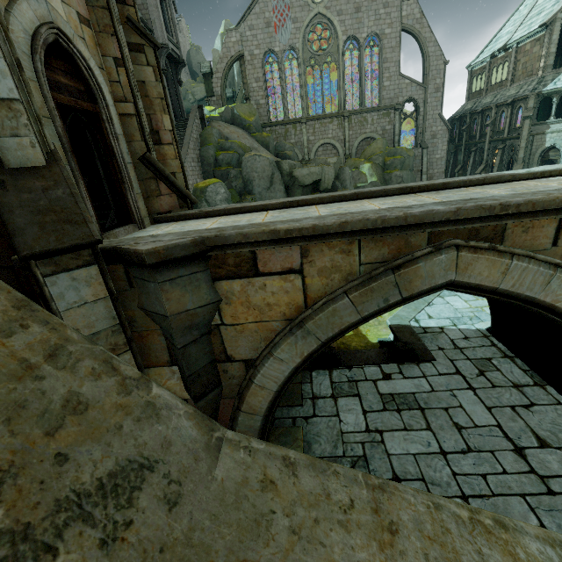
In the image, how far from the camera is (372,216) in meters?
4.27

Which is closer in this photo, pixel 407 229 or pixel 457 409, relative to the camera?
pixel 407 229

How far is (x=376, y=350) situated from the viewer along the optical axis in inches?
358

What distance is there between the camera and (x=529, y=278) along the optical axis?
450 centimetres

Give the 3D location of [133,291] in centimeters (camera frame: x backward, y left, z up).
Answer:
(-506, 265, -18)

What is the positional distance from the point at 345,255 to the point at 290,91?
71.5 meters

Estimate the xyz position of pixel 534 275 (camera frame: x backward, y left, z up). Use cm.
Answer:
(-447, -403, 9)

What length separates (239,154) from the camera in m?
26.3

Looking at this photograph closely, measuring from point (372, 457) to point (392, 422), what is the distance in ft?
3.48

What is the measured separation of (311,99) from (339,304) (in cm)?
7159

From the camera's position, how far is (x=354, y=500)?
1047 millimetres

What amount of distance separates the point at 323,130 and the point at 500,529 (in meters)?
37.3

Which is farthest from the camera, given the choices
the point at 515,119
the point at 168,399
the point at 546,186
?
the point at 515,119

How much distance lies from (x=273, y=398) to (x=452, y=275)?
4.02 meters

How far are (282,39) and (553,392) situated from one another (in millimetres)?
37556

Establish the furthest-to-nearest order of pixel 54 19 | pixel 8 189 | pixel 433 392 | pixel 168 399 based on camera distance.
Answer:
pixel 433 392 > pixel 54 19 > pixel 8 189 > pixel 168 399

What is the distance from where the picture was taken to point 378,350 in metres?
9.09

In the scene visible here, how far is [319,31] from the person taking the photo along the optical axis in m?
43.9

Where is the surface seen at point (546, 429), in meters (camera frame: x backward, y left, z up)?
(-6.04, -5.71, -3.20)

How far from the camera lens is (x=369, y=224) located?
4281 millimetres

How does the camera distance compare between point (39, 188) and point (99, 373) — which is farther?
point (39, 188)

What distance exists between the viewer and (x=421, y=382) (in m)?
7.68

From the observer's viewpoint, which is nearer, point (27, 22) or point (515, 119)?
point (27, 22)
